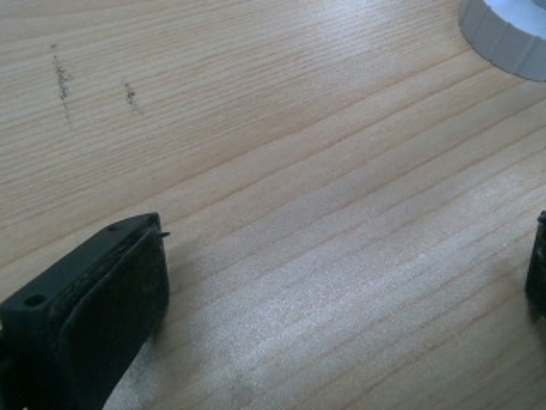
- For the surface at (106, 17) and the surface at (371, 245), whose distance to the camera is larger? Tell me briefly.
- The surface at (106, 17), by depth.
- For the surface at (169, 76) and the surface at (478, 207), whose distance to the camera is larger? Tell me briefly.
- The surface at (169, 76), by depth.
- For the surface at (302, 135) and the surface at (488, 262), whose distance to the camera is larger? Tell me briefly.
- The surface at (302, 135), by depth.
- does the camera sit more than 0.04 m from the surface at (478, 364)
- Yes.
